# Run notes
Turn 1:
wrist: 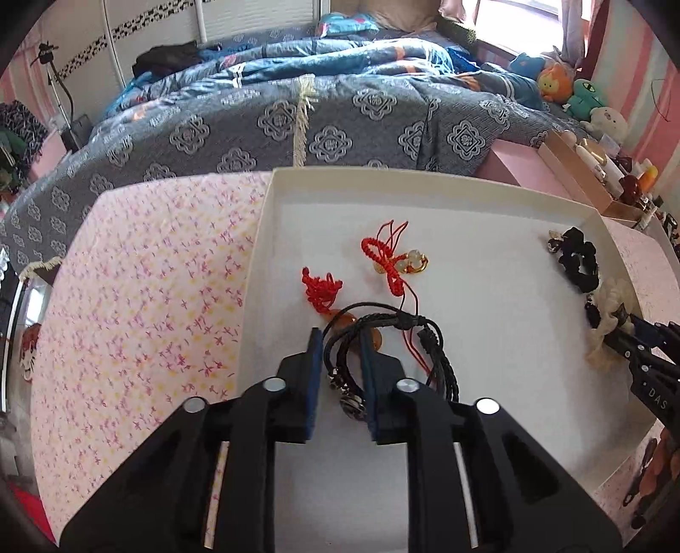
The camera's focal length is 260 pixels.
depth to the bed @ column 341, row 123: 17 inches.
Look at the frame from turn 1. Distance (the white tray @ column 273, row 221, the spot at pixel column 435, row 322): 5 inches.
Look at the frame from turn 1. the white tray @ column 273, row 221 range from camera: 7 inches.
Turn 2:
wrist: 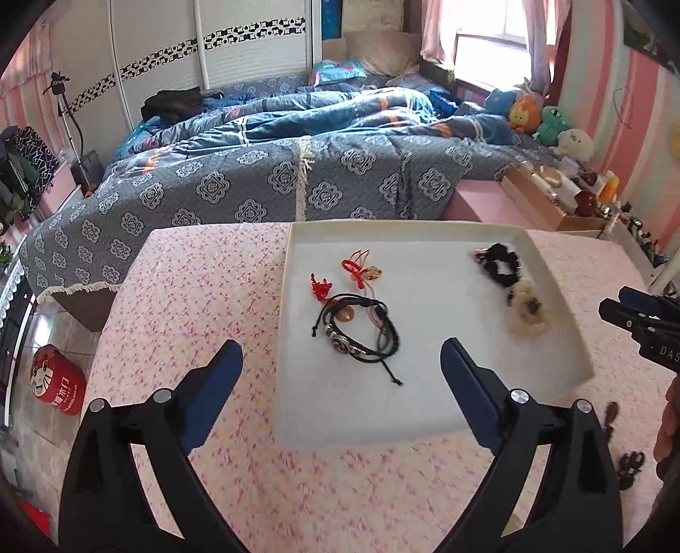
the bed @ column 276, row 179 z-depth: 22 inches.
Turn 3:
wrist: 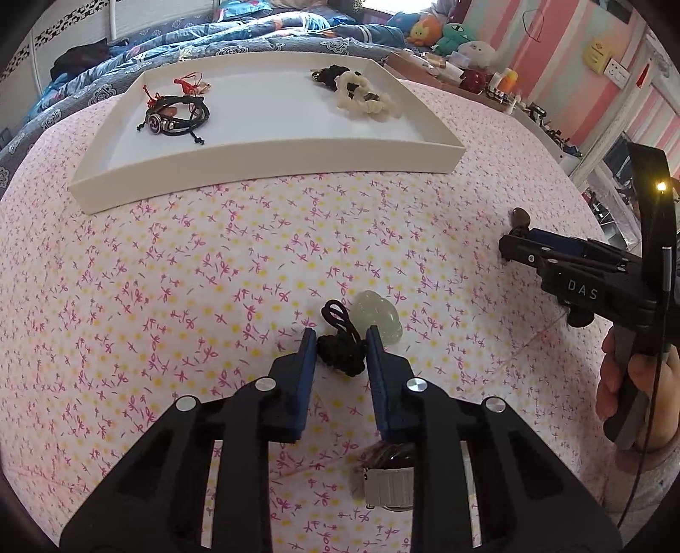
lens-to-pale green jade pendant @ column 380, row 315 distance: 6 inches.
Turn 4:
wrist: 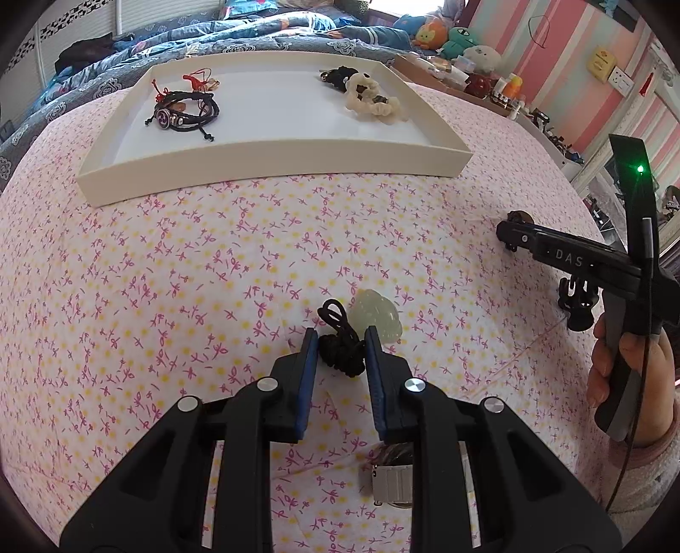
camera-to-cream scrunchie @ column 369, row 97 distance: 10 inches.
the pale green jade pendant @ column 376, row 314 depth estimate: 6 inches.
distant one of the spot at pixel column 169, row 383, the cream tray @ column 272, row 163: The cream tray @ column 272, row 163.
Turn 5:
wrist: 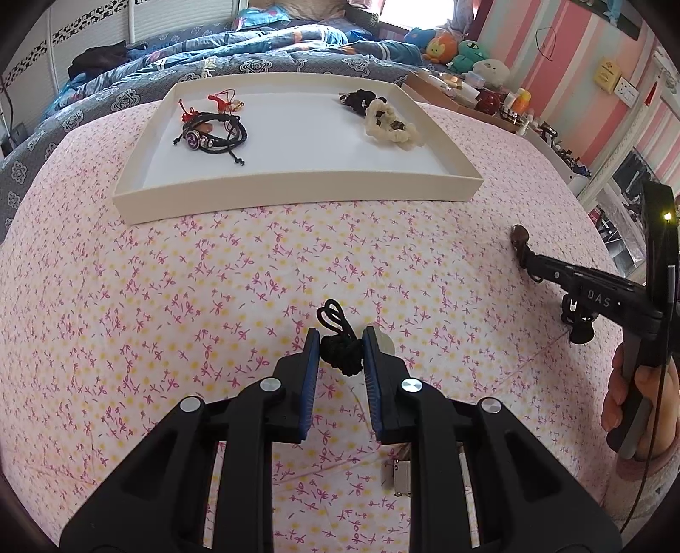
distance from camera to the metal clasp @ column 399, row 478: 4 inches.
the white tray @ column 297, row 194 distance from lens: 8 inches.
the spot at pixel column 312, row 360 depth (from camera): 4 inches.
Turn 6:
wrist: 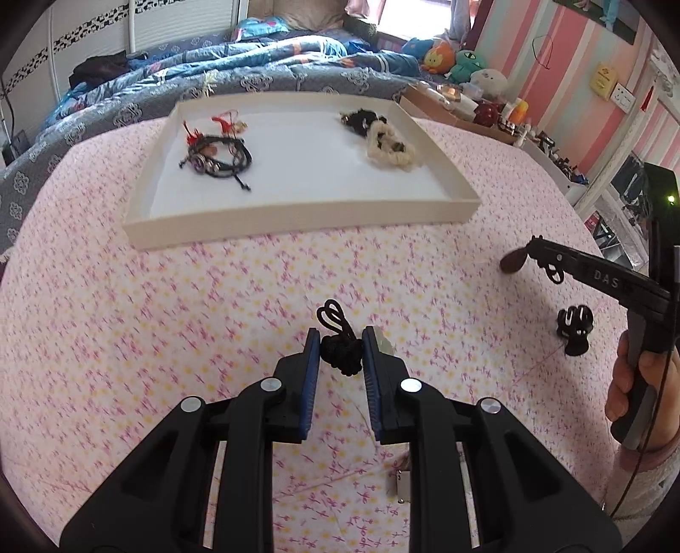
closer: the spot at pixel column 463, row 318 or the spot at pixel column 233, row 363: The spot at pixel column 233, row 363.
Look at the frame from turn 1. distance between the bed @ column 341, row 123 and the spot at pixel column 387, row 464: 19 inches.
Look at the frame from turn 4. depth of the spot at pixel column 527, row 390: 6 inches.
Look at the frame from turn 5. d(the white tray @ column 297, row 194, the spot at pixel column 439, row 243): 5 inches.
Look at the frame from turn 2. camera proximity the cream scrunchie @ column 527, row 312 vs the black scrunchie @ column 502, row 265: The cream scrunchie.
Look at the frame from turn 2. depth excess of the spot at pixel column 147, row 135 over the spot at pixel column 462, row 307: 37 inches.
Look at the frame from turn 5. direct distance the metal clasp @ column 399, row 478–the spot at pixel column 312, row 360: 3 inches.
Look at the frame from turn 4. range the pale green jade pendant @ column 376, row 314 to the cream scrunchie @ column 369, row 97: 10 inches.
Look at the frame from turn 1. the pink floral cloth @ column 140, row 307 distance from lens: 6 inches.
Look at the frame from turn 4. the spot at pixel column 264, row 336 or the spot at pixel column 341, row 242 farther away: The spot at pixel column 341, row 242.
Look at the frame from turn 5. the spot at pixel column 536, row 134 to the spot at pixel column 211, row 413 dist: 37 inches.
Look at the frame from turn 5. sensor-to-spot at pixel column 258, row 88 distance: 11 inches.
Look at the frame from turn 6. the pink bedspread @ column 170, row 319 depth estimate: 6 inches.
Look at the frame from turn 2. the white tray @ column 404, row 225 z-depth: 12 inches.
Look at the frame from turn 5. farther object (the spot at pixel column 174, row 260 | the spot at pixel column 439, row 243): The spot at pixel column 439, row 243.
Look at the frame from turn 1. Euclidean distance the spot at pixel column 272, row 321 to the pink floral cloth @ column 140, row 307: 4 inches.
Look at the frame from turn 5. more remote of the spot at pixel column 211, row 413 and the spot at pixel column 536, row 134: The spot at pixel column 536, row 134.
